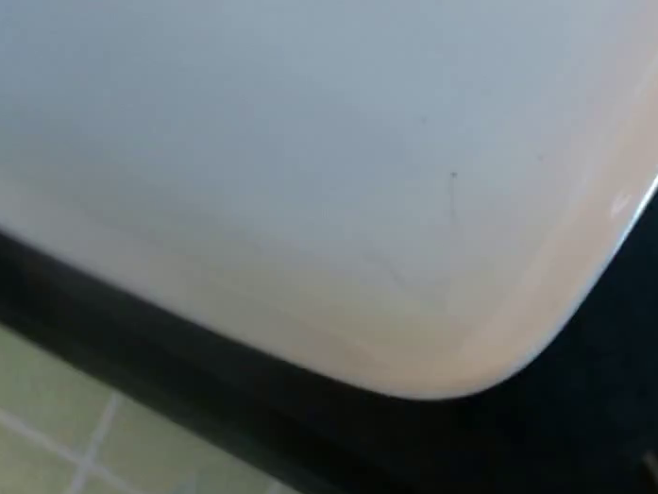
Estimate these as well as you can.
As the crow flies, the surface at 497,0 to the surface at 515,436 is 0.10 m.
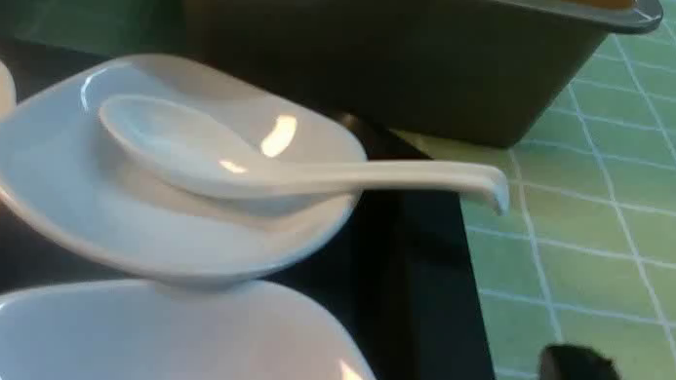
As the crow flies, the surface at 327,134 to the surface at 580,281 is 0.11 m.
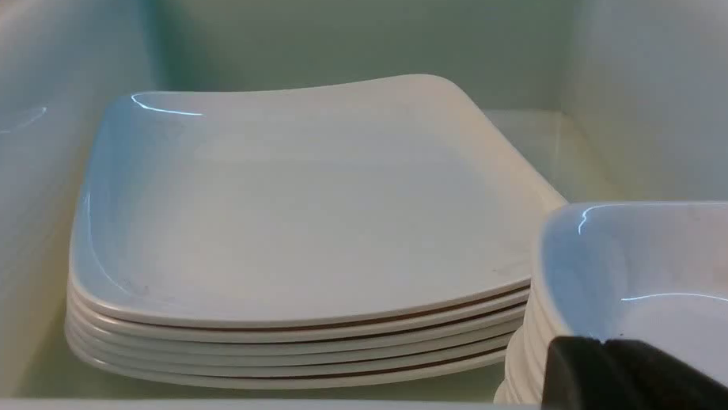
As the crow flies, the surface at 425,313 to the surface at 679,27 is 0.25 m.
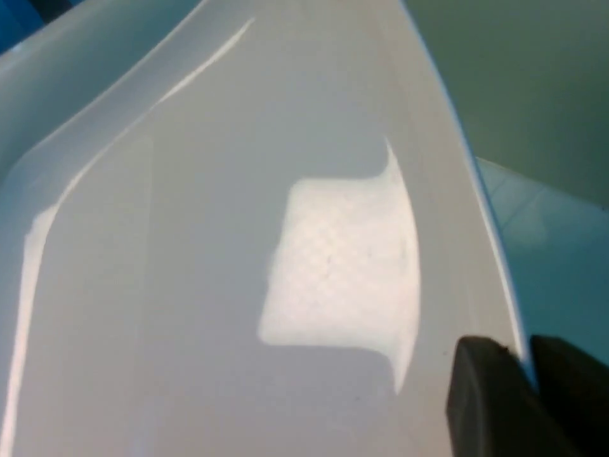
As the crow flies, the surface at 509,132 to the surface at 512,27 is 0.07 m.
